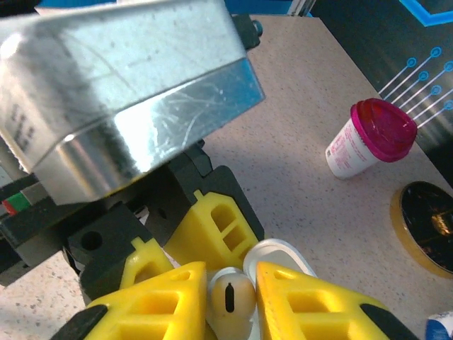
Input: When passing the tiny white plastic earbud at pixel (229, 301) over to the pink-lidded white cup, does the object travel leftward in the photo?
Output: no
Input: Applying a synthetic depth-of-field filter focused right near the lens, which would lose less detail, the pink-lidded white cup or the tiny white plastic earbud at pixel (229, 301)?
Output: the tiny white plastic earbud
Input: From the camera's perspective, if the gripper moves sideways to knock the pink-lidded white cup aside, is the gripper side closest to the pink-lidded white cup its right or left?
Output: right
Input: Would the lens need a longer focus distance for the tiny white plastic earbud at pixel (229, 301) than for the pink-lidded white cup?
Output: no
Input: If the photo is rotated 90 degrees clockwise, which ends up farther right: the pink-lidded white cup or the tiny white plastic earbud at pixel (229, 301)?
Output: the pink-lidded white cup
